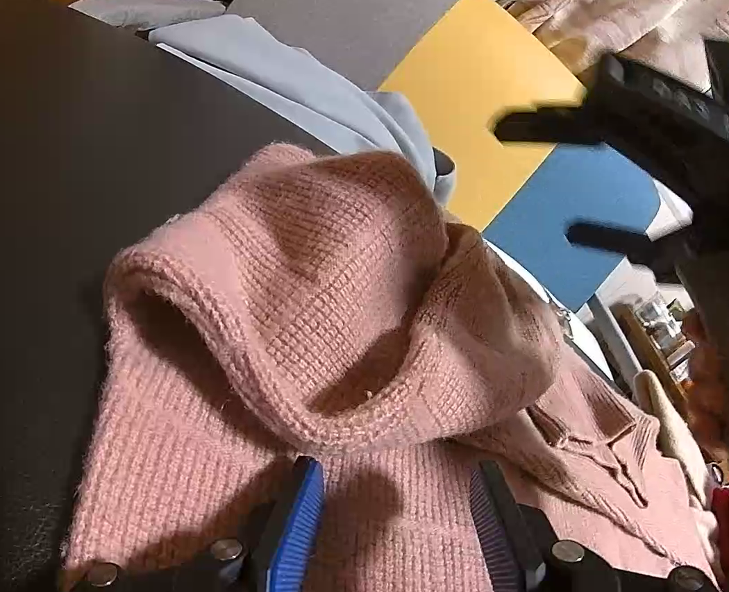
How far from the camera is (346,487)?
127 millimetres

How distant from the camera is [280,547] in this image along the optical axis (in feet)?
0.239

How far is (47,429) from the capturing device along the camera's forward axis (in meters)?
0.084

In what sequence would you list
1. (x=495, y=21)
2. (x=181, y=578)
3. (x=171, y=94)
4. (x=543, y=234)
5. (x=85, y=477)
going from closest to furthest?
(x=181, y=578) → (x=85, y=477) → (x=171, y=94) → (x=495, y=21) → (x=543, y=234)

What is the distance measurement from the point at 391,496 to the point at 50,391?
11.2 centimetres

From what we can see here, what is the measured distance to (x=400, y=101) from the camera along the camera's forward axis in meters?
0.776

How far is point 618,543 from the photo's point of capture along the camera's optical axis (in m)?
0.183

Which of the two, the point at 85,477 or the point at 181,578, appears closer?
the point at 181,578

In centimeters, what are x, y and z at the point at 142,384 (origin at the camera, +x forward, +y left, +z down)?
(11.1, 6.5, 2.4)

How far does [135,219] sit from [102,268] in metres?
0.035

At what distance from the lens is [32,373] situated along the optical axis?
0.298 ft

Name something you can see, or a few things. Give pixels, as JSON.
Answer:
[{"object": "pink knit sweater", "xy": [334, 301]}]

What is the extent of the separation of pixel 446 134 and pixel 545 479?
0.801m

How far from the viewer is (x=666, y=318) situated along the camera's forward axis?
1.245 meters

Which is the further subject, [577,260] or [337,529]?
[577,260]

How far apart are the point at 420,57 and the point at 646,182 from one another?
26.25 inches

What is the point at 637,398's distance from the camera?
55.8cm

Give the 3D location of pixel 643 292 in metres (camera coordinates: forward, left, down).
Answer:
(1.349, -1.025, -0.044)
